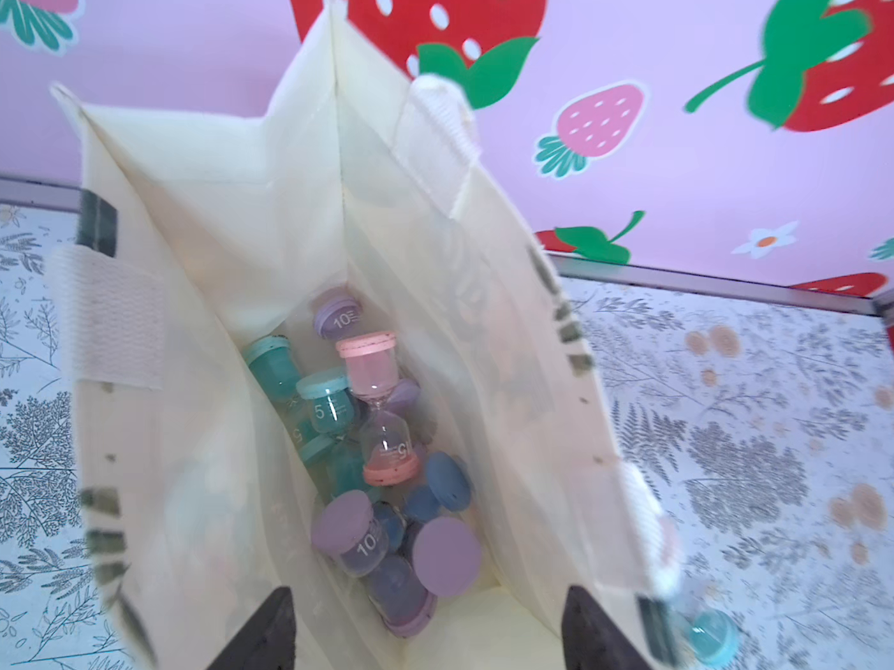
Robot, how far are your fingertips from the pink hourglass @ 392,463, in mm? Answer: My estimate: 202 millimetres.
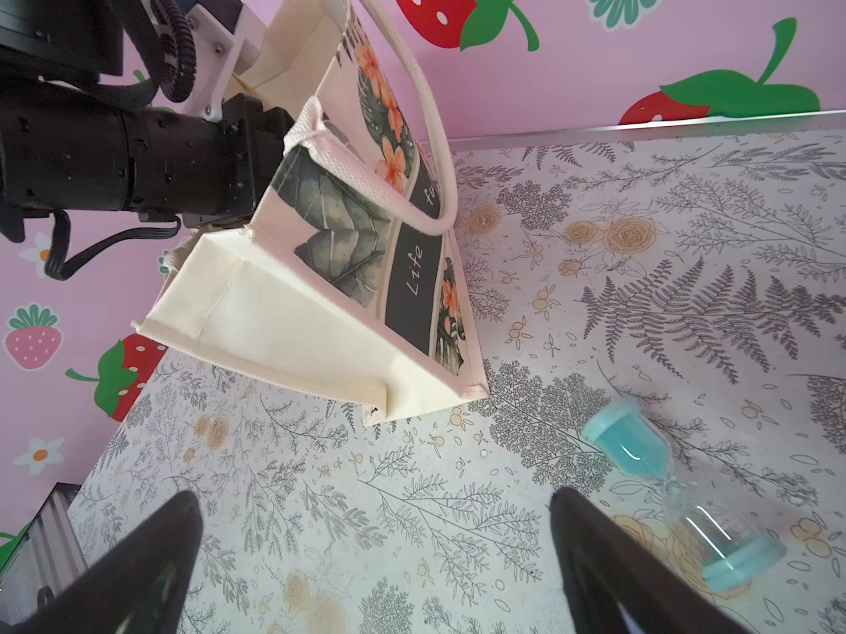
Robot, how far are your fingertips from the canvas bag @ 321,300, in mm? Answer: My estimate: 117 millimetres.
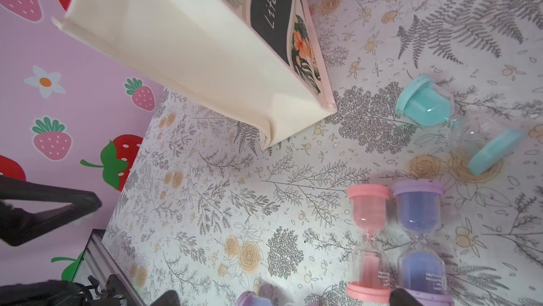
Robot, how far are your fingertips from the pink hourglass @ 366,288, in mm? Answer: My estimate: 131 millimetres.
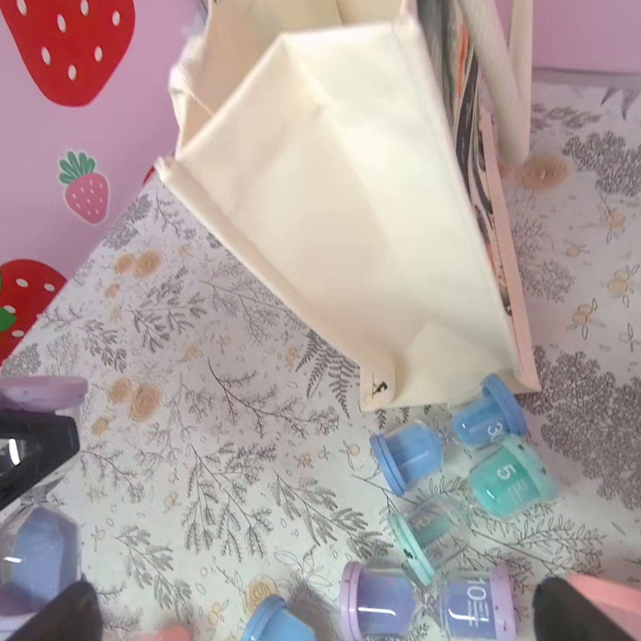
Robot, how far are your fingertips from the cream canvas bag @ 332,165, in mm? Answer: My estimate: 170 millimetres.
